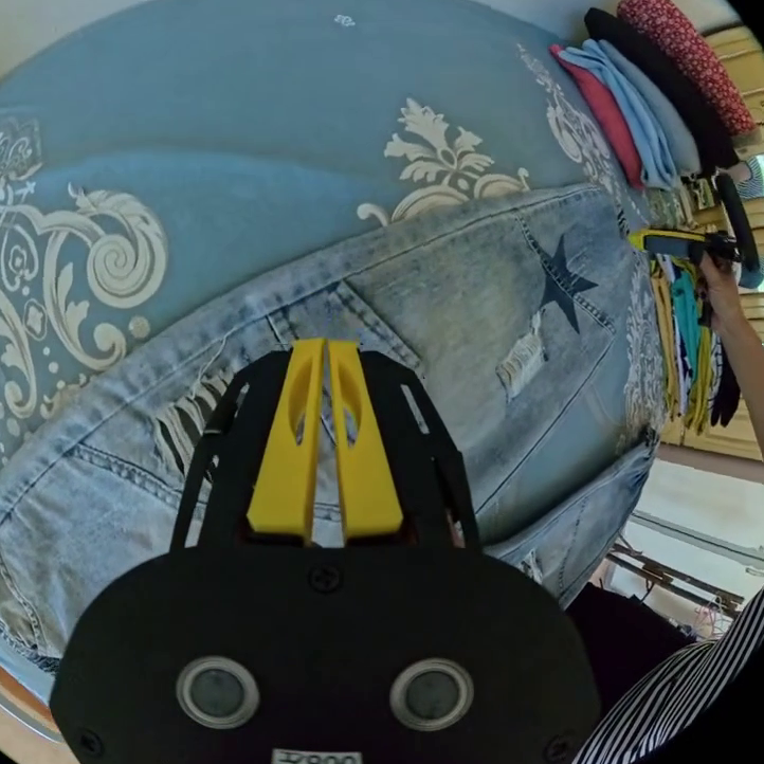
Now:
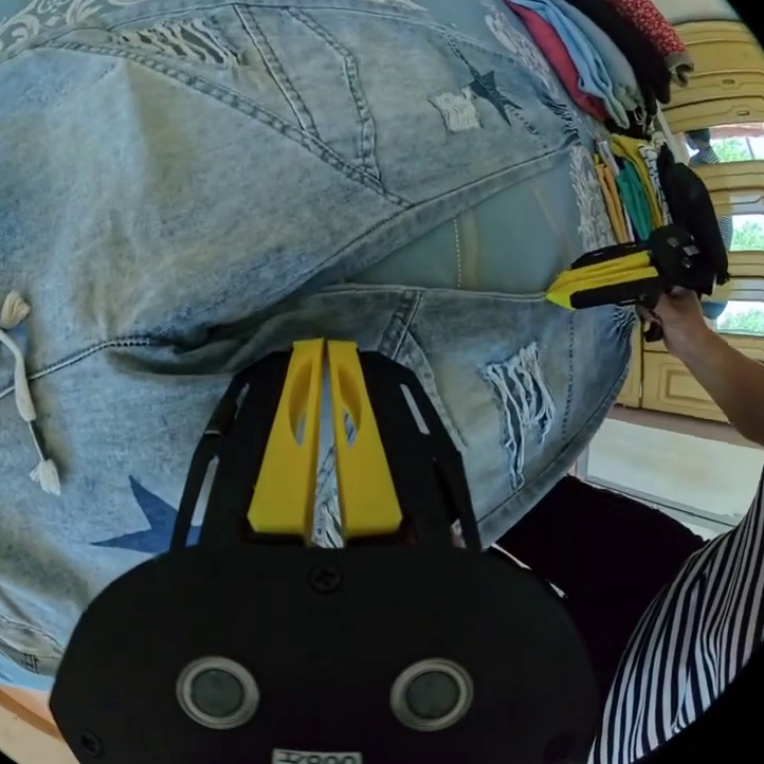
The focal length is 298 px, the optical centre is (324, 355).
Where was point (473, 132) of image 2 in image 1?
[530, 384]
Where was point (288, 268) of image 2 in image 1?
hidden
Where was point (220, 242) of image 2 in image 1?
hidden
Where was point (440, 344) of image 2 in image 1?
hidden
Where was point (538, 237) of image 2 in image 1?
[573, 447]
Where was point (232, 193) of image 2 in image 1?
hidden
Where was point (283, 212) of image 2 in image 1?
hidden
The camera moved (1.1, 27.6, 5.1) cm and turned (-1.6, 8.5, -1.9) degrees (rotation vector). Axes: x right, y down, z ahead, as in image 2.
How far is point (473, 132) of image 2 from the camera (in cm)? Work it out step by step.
Same point in image 1: (530, 384)
Lens distortion: too large to triangulate
Depth by eye ≈ 25.2 cm
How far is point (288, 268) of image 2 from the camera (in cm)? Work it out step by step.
Same point in image 1: hidden, so can't triangulate
Depth by eye ≈ 17.9 cm
